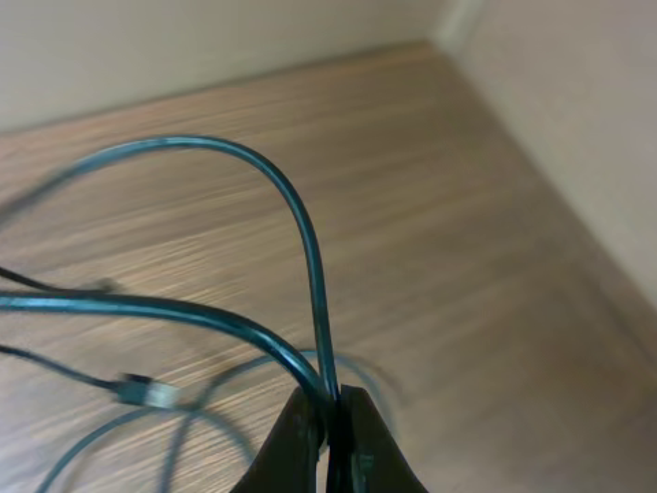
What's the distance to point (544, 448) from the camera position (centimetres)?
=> about 29.7 centimetres
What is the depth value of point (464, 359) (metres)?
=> about 0.315 metres
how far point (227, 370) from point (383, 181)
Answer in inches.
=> about 7.7 inches
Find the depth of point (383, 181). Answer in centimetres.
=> about 37.5 centimetres
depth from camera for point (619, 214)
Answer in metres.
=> about 0.378 metres
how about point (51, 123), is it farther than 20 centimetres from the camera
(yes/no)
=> yes
